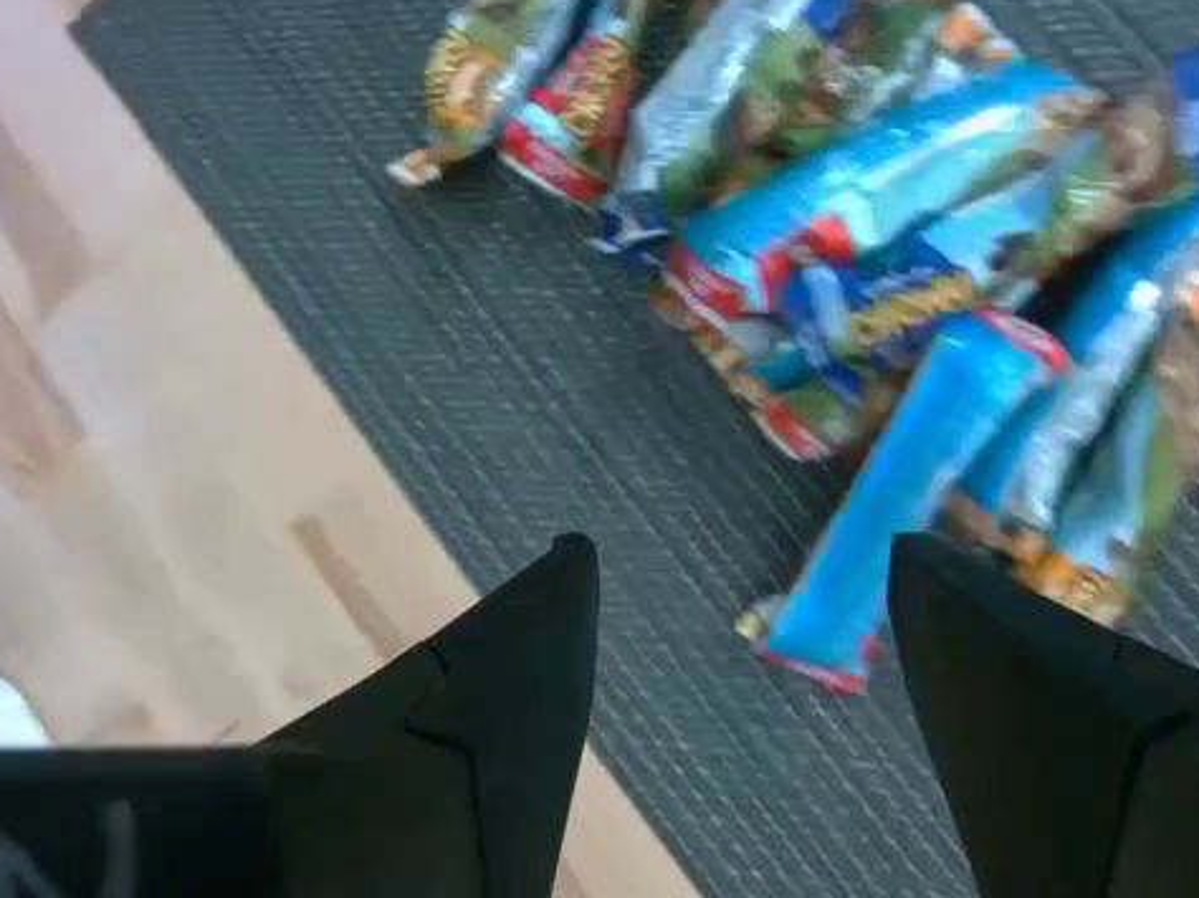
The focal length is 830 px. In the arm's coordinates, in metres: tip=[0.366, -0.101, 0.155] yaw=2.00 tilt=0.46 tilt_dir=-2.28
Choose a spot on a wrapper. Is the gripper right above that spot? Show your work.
Wrapper: at (499, 46)
Going straight down, the gripper lands at: (815, 526)
Gap right in the image ≈ -0.098 m
Gap up in the image ≈ 0.155 m
Image right, in the arm's axes = (cos(yaw), sin(yaw)) = (cos(2.00), sin(2.00)) = (-0.416, 0.909)
Image up, in the arm's axes = (-sin(yaw), cos(yaw)) = (-0.909, -0.416)
Move = gap right * image right + gap up * image up = -0.098 * (-0.416, 0.909) + 0.155 * (-0.909, -0.416) = (-0.100, -0.154) m
Goal = tip + move = (0.366, -0.101) + (-0.100, -0.154) = (0.266, -0.255) m
Length of the move = sqrt((-0.100)^2 + (-0.154)^2) = 0.184 m
Lined up (within 0.02 m)? 0.184 >= 0.02, so no
